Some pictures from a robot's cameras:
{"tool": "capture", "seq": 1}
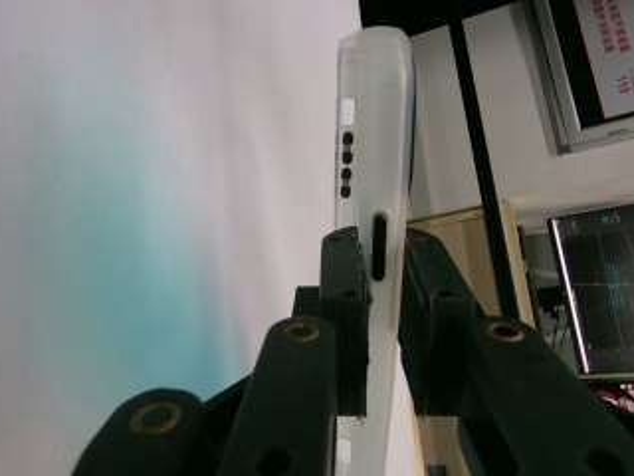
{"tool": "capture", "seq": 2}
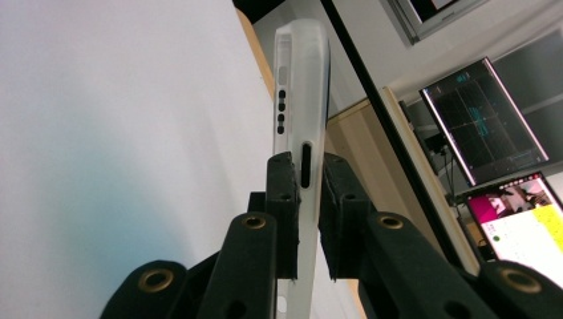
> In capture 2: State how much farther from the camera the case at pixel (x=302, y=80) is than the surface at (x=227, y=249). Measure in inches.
by 0.9 inches
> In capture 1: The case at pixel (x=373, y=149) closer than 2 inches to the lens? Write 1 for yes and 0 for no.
0
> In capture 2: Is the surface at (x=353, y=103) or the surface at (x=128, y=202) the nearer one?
Looks like the surface at (x=128, y=202).
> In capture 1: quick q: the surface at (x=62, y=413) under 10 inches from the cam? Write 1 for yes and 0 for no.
1
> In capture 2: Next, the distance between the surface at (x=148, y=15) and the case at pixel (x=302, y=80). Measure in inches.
Roughly 11.3 inches in a straight line.
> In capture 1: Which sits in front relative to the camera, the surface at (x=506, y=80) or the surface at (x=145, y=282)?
It looks like the surface at (x=145, y=282) is nearer.
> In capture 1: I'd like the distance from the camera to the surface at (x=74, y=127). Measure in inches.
The depth is 5.8 inches.
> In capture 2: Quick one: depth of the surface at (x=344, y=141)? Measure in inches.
I'd say 57.7 inches.
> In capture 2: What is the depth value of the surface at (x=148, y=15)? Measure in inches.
Depth: 11.7 inches.
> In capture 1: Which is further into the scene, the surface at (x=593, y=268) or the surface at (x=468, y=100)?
the surface at (x=593, y=268)
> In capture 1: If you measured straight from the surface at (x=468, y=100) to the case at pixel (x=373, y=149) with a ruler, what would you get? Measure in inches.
Best guess: 47.6 inches.
